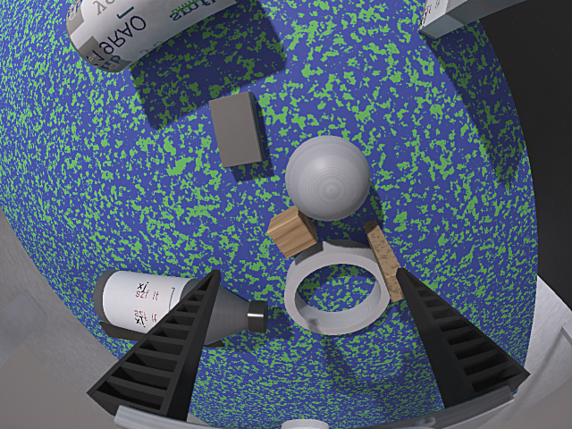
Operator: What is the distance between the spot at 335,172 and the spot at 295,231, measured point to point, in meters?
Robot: 0.06 metres.
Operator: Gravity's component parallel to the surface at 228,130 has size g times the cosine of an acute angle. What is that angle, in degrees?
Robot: 90°.
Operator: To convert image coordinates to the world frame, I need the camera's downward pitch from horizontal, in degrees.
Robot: 67°.
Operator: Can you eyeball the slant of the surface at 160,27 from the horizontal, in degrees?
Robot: 75°.
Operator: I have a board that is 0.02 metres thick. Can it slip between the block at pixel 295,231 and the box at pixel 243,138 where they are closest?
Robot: Yes.
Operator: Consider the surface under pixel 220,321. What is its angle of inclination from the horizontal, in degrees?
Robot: 38°.
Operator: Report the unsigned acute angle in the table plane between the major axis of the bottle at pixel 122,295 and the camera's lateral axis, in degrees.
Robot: 2°.
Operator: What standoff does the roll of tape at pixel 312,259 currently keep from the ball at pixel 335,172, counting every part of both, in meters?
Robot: 0.03 metres.
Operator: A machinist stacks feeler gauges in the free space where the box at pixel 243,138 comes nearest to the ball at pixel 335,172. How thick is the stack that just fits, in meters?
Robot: 0.02 metres.
